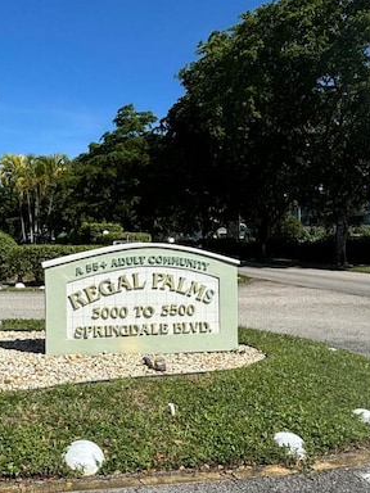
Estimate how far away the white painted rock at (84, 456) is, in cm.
331.7
